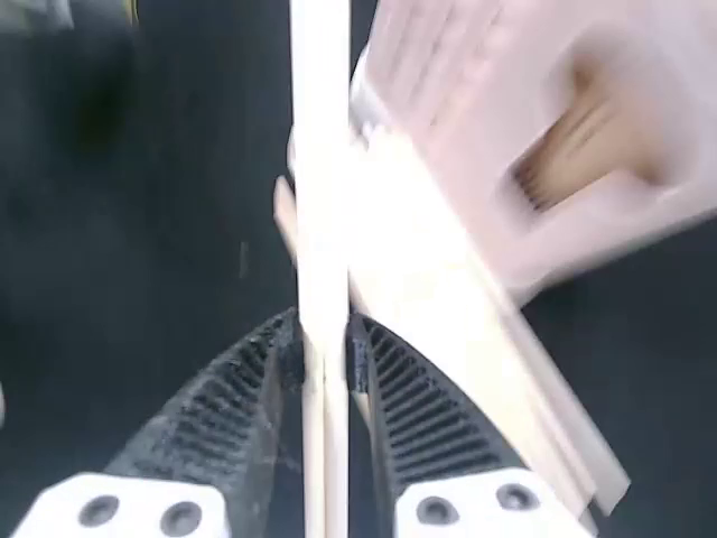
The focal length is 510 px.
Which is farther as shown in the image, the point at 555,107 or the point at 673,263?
the point at 673,263

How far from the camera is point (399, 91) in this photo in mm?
228

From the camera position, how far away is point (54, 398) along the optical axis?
8.43 inches

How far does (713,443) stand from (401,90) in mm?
230

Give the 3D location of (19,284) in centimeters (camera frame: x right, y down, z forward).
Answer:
(-14.5, 0.9, 22.2)

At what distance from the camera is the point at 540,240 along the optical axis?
8.32 inches

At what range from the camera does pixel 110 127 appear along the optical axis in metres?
0.24

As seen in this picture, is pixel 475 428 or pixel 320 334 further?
pixel 320 334

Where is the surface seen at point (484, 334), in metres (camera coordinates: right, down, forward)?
(0.064, 0.035, 0.246)

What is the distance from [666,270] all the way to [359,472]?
0.19 metres

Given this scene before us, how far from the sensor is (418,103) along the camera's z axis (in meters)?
0.22

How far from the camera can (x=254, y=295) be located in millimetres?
235

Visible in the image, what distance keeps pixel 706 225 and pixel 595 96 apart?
179 mm

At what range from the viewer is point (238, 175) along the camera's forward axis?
24.6 cm

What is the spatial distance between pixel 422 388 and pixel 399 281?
144 mm

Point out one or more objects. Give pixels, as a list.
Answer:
- pale wooden chopstick [318, 169]

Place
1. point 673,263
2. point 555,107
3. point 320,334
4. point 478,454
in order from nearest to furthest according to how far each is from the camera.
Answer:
point 478,454 → point 320,334 → point 555,107 → point 673,263

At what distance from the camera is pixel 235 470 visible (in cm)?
8.4
